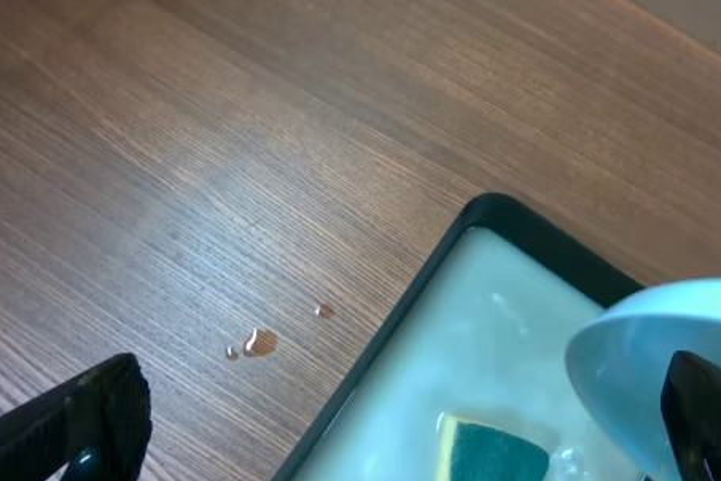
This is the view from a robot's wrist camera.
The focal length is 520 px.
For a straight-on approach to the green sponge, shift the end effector 4.2 centimeters right and 16.8 centimeters down.
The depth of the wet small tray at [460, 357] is 31.6 centimeters.
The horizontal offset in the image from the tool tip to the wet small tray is 3.3 centimeters right.
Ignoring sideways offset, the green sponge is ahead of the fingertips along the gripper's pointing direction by 11.1 centimeters.
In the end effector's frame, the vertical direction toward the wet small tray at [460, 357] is down.
